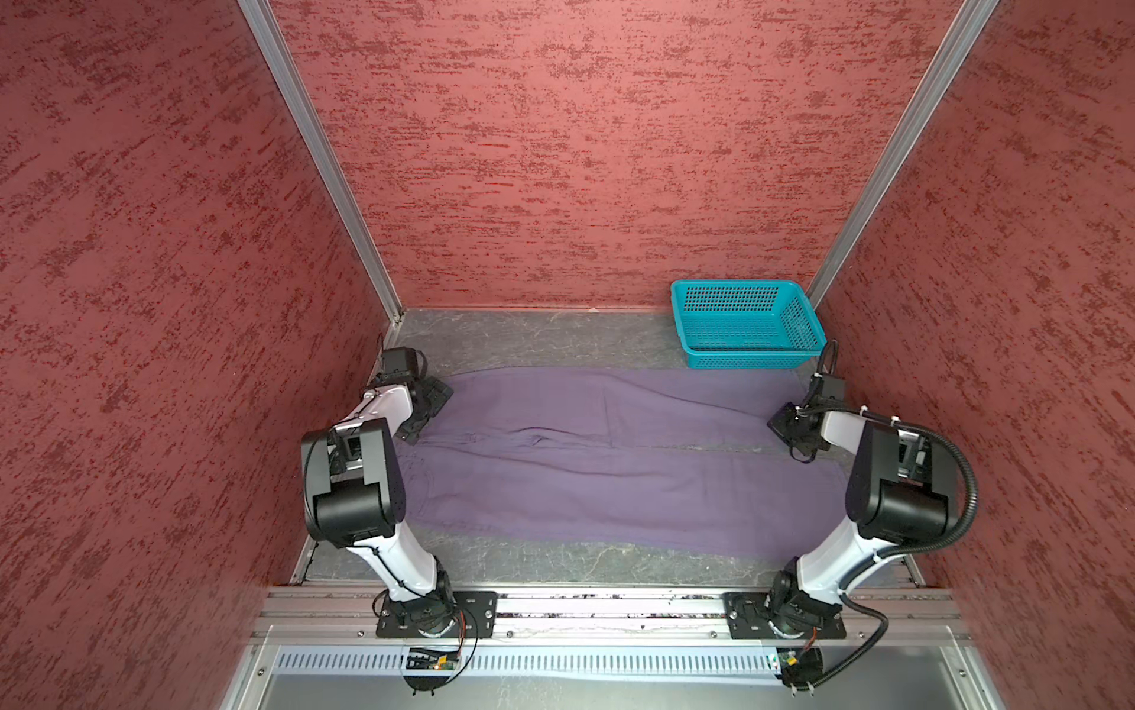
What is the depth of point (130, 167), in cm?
53.2
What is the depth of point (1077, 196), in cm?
58.5
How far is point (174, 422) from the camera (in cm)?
59.2
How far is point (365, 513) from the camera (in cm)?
47.8
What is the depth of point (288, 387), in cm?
82.1
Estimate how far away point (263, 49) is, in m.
0.749
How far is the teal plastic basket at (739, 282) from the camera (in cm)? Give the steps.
Opposite edges: (671, 282), (807, 283)
Physical span ≈ 37.2 cm
Span in pixels = √((807 - 671)² + (283 - 282)²) = 136 px
Focal length ≈ 430 px
Depth = focal length × physical span / span in pixels = 430 × 37.2 / 136 = 117.6 cm
